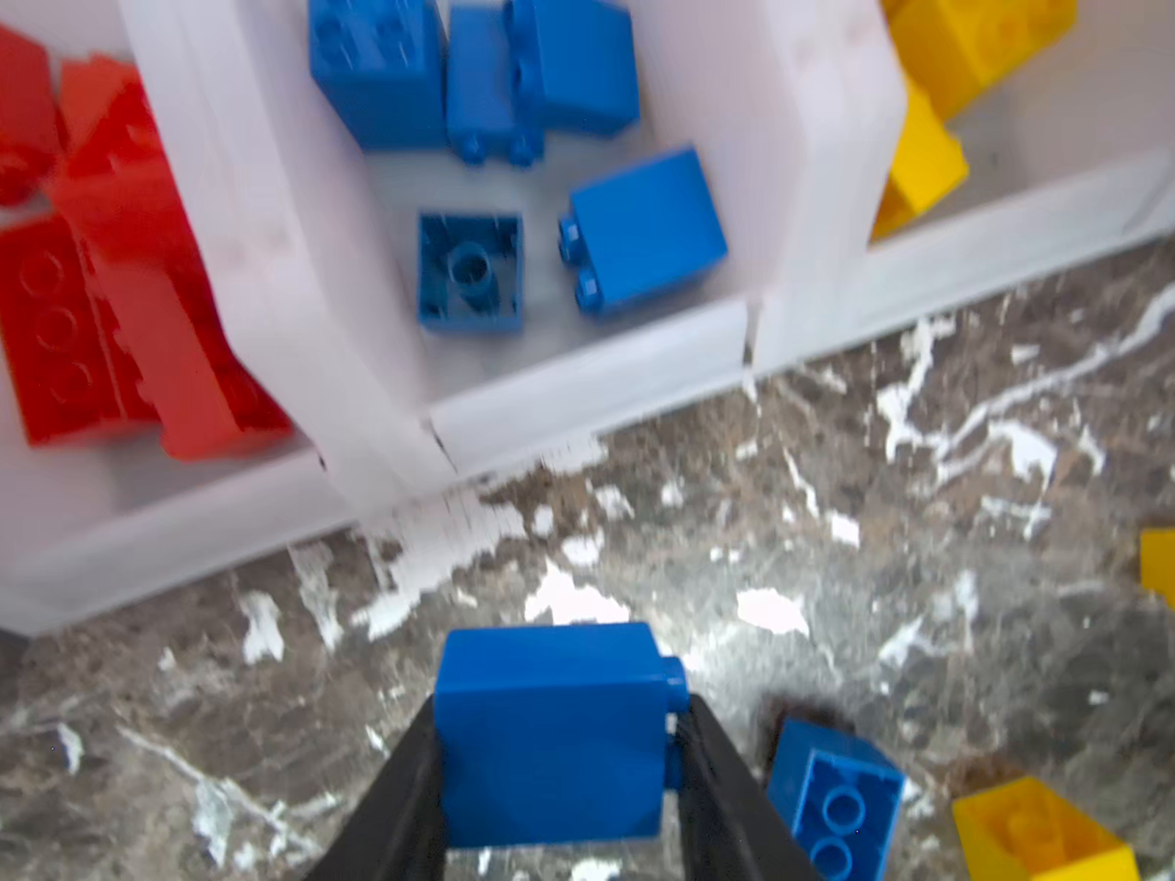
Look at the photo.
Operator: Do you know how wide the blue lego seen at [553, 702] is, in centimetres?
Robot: 3.7 cm
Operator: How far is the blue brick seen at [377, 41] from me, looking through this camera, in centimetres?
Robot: 13.1 cm
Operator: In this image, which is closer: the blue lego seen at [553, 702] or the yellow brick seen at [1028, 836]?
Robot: The blue lego
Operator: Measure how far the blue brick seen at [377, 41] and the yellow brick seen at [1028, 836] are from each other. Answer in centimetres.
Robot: 30.0 cm
